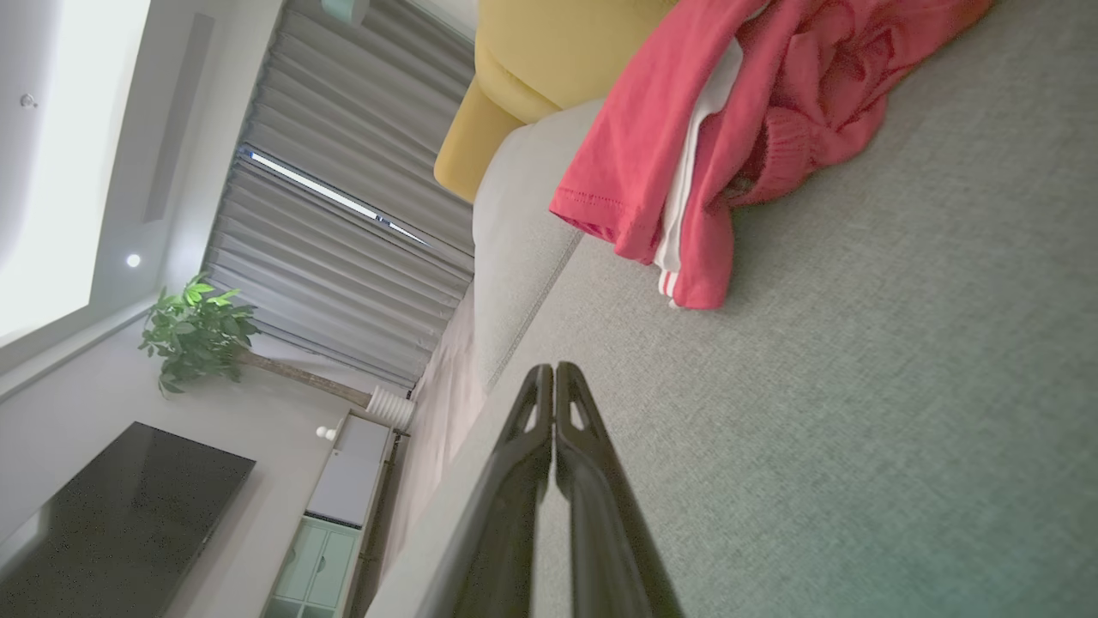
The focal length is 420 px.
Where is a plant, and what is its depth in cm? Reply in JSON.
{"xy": [197, 331], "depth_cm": 282.4}
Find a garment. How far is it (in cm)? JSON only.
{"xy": [738, 112], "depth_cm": 16.7}
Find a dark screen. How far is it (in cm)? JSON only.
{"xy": [111, 516], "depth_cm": 194.7}
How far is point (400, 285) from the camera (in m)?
3.825
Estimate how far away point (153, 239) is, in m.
3.174
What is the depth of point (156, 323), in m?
2.830
